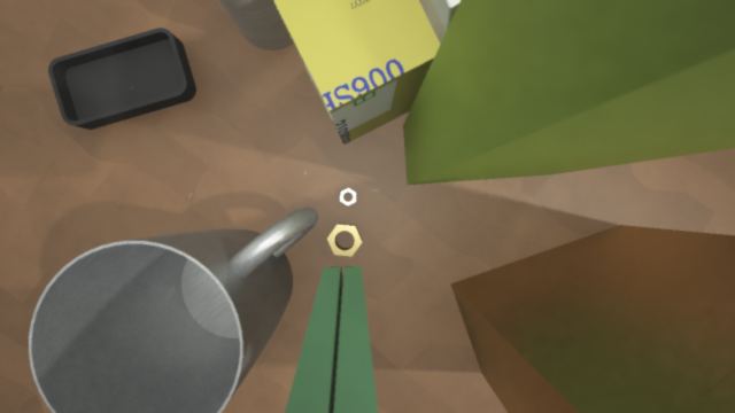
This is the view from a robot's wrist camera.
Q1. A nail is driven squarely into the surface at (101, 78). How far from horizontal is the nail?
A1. around 90 deg

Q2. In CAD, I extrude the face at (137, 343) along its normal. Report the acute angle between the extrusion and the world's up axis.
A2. around 88 deg

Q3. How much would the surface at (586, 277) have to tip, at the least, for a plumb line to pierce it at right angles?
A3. around 90 deg

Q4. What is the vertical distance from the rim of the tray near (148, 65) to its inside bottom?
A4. around 0.8 cm

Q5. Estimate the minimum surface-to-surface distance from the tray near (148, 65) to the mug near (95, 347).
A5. around 8.8 cm

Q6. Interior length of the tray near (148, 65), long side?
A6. around 7.6 cm

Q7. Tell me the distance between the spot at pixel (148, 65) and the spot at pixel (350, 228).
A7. around 16.9 cm

